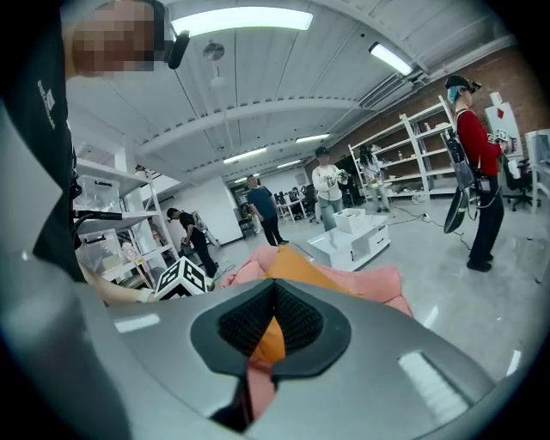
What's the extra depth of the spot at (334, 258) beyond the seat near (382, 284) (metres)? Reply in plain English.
Roughly 0.76 m.
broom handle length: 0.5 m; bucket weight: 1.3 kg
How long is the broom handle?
The broom handle is 0.5 m long.
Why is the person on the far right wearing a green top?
The top is red, not green.
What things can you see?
People, shelves, ceiling lights, pink and orange cloth, a white cabinet, a black-and-white marker cube
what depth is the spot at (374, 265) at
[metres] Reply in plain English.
Maybe 1.26 m.
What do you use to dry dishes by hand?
A dish towel
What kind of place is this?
It is a large indoor workspace with shelves, ceiling lights and a shiny pale floor.
